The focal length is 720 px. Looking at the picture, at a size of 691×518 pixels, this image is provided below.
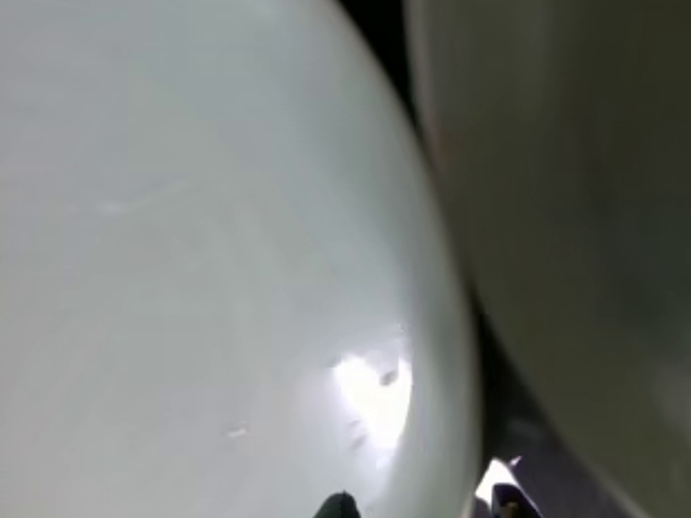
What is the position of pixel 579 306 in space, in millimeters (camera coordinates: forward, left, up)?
(105, -35, -7)

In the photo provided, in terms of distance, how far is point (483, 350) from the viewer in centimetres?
11.6

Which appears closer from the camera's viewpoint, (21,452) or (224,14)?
(224,14)

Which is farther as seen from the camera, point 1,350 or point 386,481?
point 1,350

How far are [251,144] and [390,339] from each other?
0.039 metres

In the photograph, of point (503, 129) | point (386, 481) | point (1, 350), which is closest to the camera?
point (503, 129)

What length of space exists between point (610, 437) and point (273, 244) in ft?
0.206

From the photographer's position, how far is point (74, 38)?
0.127 m

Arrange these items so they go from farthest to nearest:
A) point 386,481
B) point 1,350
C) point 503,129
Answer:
point 1,350, point 386,481, point 503,129

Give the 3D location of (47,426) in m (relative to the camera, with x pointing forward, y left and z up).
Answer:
(0.151, 0.061, -0.034)

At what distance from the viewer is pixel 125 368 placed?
14.1 centimetres

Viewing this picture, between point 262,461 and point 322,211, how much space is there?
0.050 meters

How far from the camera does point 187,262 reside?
13.0 cm

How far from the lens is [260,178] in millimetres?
121

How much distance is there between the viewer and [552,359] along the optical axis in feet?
0.350

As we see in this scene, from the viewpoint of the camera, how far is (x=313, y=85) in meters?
0.114

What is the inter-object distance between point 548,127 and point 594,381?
39mm

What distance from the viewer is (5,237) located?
0.143 metres

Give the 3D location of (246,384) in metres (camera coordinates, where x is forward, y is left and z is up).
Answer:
(0.132, 0.018, -0.023)

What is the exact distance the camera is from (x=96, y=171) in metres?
0.132

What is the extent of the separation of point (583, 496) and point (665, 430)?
2.1 centimetres

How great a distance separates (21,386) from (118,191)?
5.0 centimetres

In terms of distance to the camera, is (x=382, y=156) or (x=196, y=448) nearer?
(x=382, y=156)
